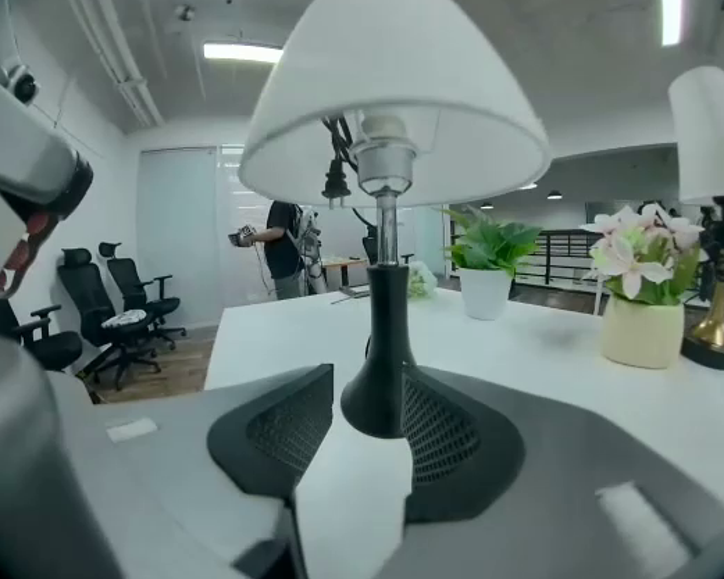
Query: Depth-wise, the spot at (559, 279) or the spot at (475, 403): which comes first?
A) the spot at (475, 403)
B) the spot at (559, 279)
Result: A)
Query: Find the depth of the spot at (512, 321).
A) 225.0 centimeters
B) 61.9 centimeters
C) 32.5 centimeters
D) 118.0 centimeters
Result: C)
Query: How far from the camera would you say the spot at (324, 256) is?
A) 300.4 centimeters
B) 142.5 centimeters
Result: A)
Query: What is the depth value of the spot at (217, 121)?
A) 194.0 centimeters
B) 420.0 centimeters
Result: A)
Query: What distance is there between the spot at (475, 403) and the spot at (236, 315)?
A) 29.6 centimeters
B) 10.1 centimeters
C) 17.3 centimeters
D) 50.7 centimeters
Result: D)
